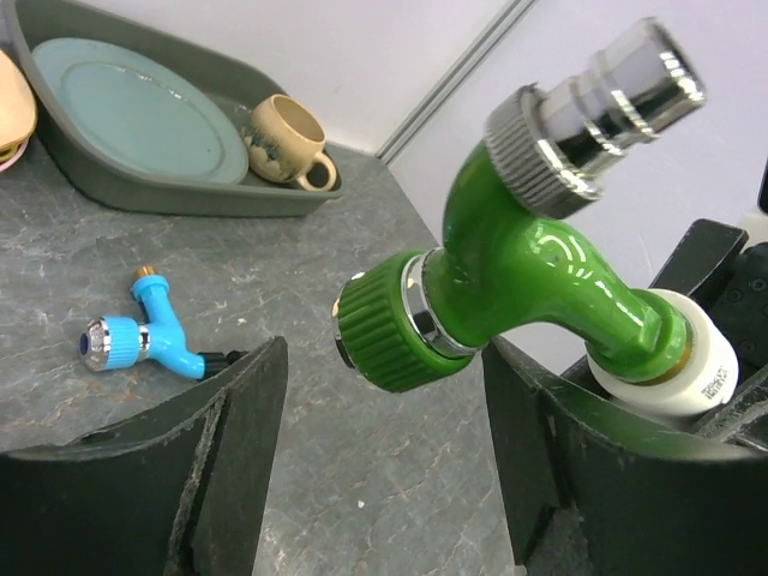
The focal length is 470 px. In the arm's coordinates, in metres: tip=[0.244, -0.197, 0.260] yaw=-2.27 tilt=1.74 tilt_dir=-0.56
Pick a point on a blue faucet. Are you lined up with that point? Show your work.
Blue faucet: pixel (151, 335)
Where the gripper would land if lowered straight down: below the image
Offset right in the image ≈ -0.052 m
Offset up in the image ≈ 0.147 m
Image right, in the arm's axes = (cos(yaw), sin(yaw)) = (cos(-2.27), sin(-2.27)) = (-0.644, -0.765)
Image up, in the arm's axes = (-sin(yaw), cos(yaw)) = (0.765, -0.644)
Move = offset right × image right + offset up × image up = -0.052 × (-0.644, -0.765) + 0.147 × (0.765, -0.644) = (0.146, -0.055) m
Target = tip + move = (0.244, -0.197) + (0.146, -0.055) = (0.390, -0.252) m
Length of the move = √(0.146² + (-0.055)²) = 0.156 m
Lined up (within 0.02 m)? 0.156 ≥ 0.02, so no
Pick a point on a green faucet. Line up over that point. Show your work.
Green faucet: pixel (516, 276)
Where the gripper would land if lowered straight down: below the image
Offset right in the image ≈ -0.008 m
Offset up in the image ≈ -0.026 m, ignoring height (the point only appears above the landing spot because of the viewpoint)
Image right, in the arm's axes = (cos(yaw), sin(yaw)) = (cos(-2.27), sin(-2.27)) = (-0.644, -0.765)
Image up, in the arm's axes = (-sin(yaw), cos(yaw)) = (0.765, -0.644)
Move = offset right × image right + offset up × image up = -0.008 × (-0.644, -0.765) + (-0.026) × (0.765, -0.644) = (-0.015, 0.023) m
Target = tip + move = (0.244, -0.197) + (-0.015, 0.023) = (0.229, -0.174) m
Length of the move = √((-0.015)² + 0.023²) = 0.027 m
Lined up before moving (within 0.02 m)? 0.027 ≥ 0.02, so no
